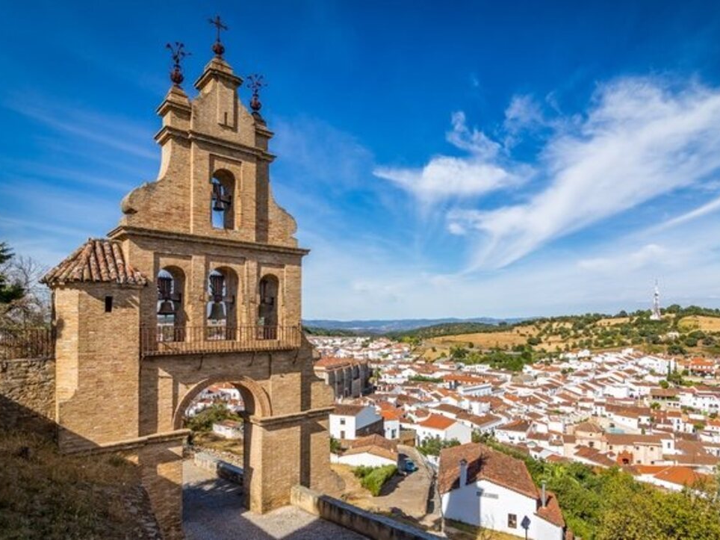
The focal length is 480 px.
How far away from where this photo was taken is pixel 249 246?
12.4 meters

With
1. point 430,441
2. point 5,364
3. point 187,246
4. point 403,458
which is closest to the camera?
point 5,364

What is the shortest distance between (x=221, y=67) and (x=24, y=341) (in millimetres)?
7667

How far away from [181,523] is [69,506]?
521 cm

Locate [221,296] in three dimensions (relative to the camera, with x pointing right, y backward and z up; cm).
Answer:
(-346, -1240, -68)

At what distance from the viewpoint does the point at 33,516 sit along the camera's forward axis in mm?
5883

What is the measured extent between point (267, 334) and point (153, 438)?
3508 millimetres

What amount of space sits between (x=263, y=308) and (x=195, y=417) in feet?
66.8

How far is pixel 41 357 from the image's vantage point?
10.0 metres

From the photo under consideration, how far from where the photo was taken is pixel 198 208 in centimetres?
1175

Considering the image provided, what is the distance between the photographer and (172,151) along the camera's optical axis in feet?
38.0

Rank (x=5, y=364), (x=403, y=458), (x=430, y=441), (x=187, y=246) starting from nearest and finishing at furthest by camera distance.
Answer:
(x=5, y=364)
(x=187, y=246)
(x=403, y=458)
(x=430, y=441)

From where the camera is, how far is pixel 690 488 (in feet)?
112

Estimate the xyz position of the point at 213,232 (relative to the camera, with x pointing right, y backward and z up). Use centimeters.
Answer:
(-350, -1192, 90)

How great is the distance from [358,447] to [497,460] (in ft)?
35.0

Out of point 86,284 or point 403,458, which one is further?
point 403,458

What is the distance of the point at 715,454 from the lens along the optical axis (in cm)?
5285

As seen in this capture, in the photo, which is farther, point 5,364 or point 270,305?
point 270,305

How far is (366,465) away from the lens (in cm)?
3246

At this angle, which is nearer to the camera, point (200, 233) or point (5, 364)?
point (5, 364)

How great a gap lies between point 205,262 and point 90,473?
4.84 metres

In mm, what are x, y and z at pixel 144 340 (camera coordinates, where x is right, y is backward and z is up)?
(-4555, -10615, -1515)

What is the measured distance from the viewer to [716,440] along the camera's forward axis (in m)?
59.3
